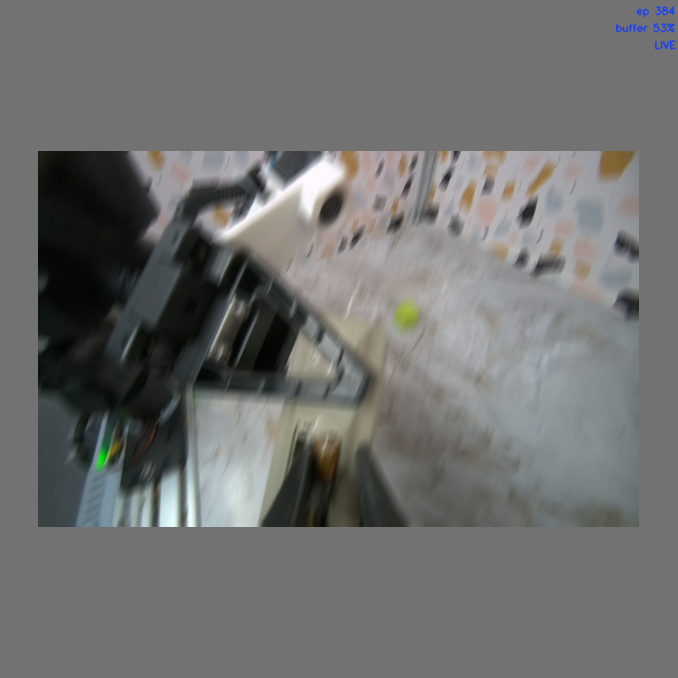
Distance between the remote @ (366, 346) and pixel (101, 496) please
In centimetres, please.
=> 37.6 centimetres.
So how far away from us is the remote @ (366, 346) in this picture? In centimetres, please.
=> 10.4 centimetres.
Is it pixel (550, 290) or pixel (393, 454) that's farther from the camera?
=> Pixel (550, 290).
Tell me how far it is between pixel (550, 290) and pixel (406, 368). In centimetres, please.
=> 35.6 centimetres.
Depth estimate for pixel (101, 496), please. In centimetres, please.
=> 25.5 centimetres.
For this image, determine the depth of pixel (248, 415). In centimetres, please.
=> 30.7 centimetres.
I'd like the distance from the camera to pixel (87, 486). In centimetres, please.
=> 26.2 centimetres.
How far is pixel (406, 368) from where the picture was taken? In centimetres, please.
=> 33.4 centimetres.
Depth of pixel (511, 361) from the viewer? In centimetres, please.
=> 32.9 centimetres.
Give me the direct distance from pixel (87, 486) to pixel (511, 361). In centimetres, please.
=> 60.3 centimetres.
